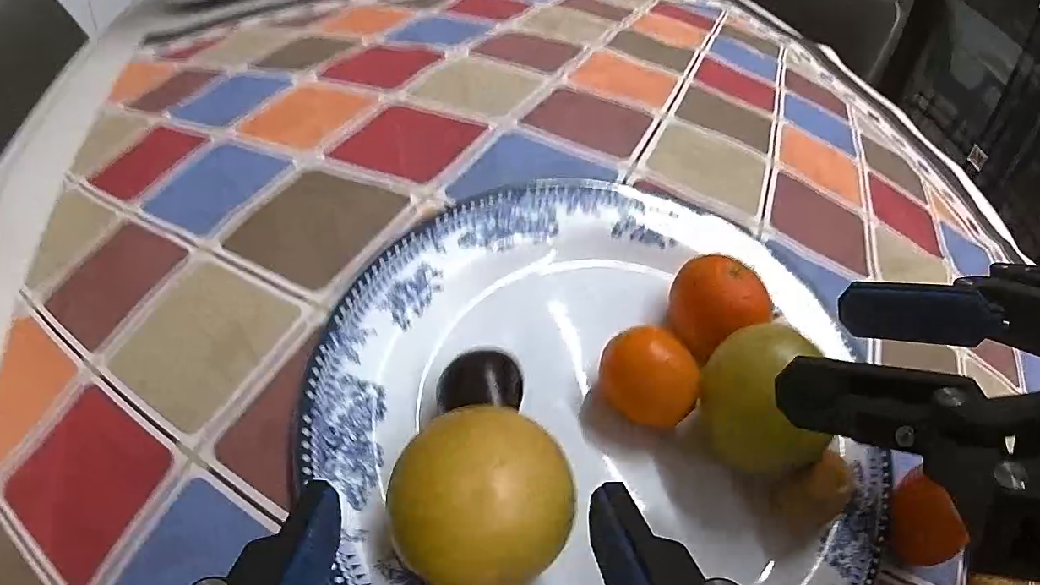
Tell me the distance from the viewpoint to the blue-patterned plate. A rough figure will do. 20 cm
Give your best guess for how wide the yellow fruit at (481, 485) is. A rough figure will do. 4 cm
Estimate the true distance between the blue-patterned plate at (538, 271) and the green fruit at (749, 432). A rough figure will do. 10 cm
